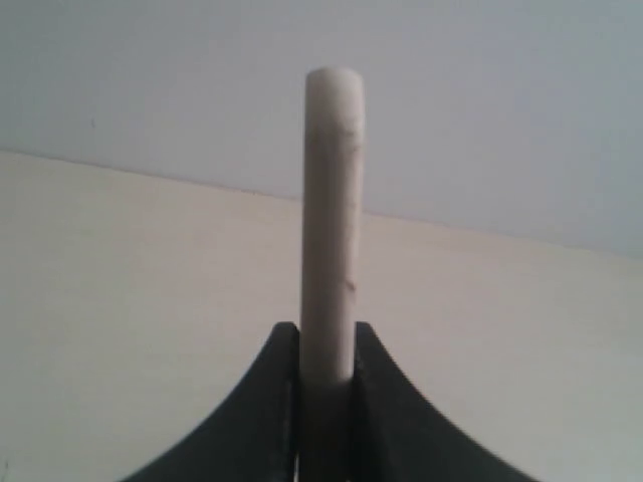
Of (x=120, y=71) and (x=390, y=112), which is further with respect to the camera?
(x=390, y=112)

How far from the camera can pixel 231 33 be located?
0.406 meters

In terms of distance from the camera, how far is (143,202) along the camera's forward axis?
0.484 meters

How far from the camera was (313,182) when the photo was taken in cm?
8.3

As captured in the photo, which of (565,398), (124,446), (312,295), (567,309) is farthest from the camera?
(567,309)

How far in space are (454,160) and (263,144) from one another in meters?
0.203

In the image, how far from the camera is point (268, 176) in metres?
0.509

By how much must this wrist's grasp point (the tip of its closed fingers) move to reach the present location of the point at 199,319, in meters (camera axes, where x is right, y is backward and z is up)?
(-0.096, -0.276, -0.046)

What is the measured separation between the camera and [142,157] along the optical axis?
0.479 meters

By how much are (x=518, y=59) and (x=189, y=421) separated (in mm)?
407

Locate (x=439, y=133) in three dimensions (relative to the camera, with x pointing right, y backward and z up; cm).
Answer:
(12.0, -50.0, 9.0)

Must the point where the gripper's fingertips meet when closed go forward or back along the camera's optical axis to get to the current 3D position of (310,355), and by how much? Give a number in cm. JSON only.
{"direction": "back", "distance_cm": 3.1}

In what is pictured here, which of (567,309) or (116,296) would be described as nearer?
(116,296)

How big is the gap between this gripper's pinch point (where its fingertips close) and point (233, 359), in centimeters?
27.5

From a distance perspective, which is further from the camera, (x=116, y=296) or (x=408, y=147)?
(x=408, y=147)

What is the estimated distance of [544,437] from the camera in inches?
16.17

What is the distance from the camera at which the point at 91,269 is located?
405mm

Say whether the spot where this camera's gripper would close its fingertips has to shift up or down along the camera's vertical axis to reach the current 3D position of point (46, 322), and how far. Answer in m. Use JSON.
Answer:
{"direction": "down", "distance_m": 0.039}

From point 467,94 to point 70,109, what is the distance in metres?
0.361

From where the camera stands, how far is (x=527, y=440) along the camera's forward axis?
40.3 cm

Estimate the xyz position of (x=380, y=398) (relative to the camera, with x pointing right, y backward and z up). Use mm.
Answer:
(10, -83, -29)

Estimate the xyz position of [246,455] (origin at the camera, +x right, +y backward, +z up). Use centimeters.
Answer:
(-1.0, -6.5, -3.1)

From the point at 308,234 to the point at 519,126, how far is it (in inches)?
18.84

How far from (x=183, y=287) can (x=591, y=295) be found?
0.472 m

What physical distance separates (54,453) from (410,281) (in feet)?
1.119

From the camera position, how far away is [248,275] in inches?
17.75

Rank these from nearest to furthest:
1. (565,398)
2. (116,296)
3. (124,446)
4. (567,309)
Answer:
(124,446) → (116,296) → (565,398) → (567,309)
